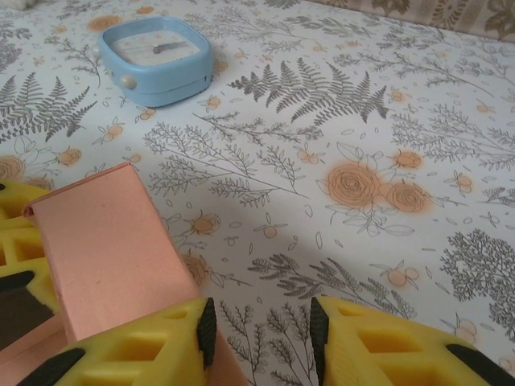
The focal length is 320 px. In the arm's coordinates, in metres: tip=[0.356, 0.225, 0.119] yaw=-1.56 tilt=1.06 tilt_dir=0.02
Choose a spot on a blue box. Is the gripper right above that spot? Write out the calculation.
Blue box: at (157, 61)
Spot straight below the gripper: (265, 362)
Error right in the image ≈ -0.093 m
Error up in the image ≈ 0.241 m
Image right, in the arm's axes = (cos(yaw), sin(yaw)) = (cos(-1.56), sin(-1.56)) = (0.011, -1.000)
Image up, in the arm's axes = (-sin(yaw), cos(yaw)) = (1.000, 0.011)
Move = error right × image right + error up × image up = -0.093 × (0.011, -1.000) + 0.241 × (1.000, 0.011) = (0.240, 0.096) m
Target = tip + move = (0.356, 0.225) + (0.240, 0.096) = (0.596, 0.321) m
Length of the move = √(0.240² + 0.096²) = 0.258 m
Lined up (within 0.02 m)? 0.258 ≥ 0.02, so no
